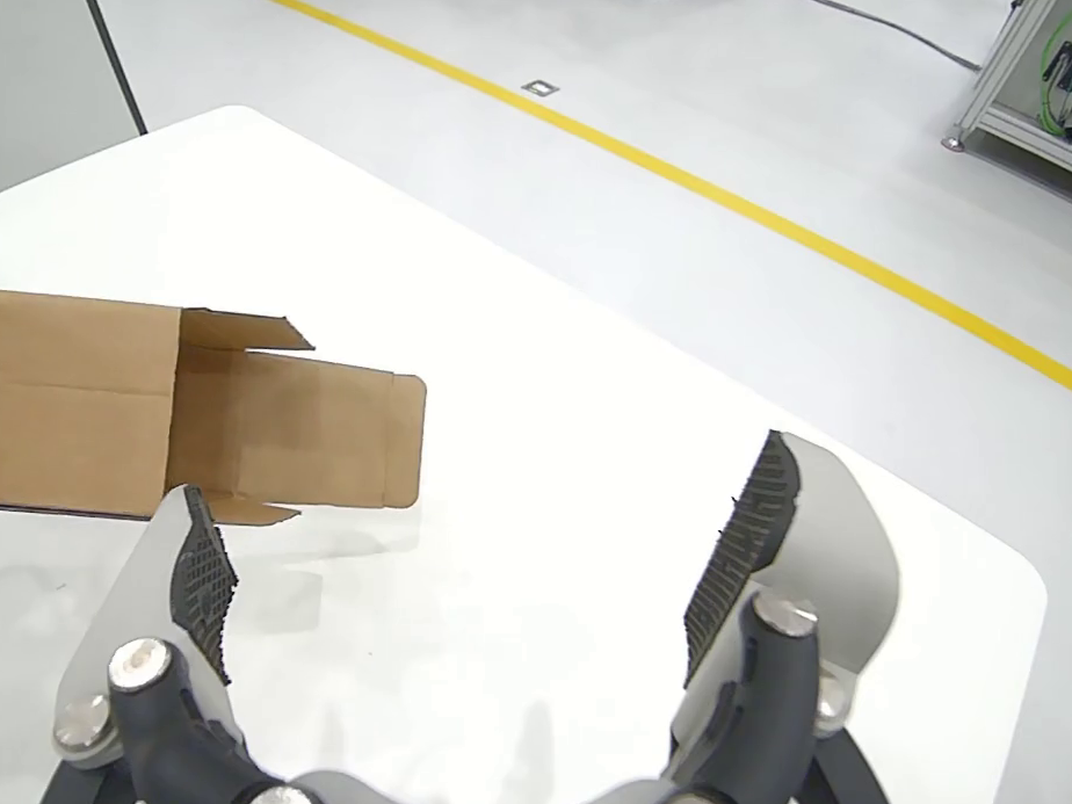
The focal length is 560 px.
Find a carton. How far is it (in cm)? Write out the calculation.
Position in the image: (36, 402)
Edges: (121, 516), (138, 302)
Apparent size = √((138 - 121)² + (516 - 302)²) = 215 px
Real size ≈ 8.4 cm
Depth = focal length × real size / apparent size = 560 × 8.4 / 215 = 21.9 cm
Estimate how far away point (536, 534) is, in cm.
38.6
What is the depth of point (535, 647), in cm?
34.3
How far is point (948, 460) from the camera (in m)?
1.252
